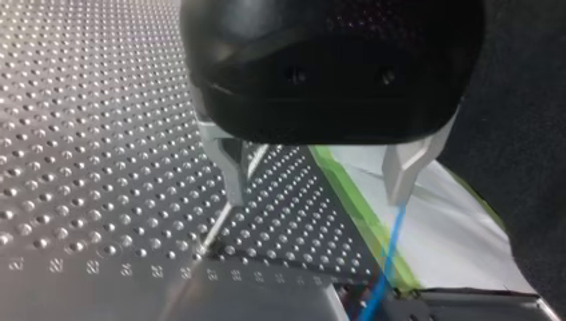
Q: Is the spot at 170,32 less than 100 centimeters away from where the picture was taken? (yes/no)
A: Yes.
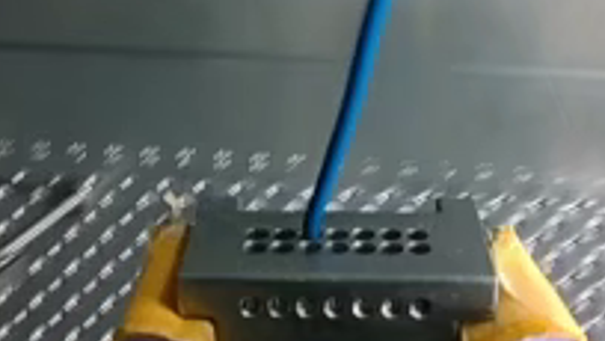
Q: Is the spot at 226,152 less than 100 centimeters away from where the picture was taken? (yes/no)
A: Yes.
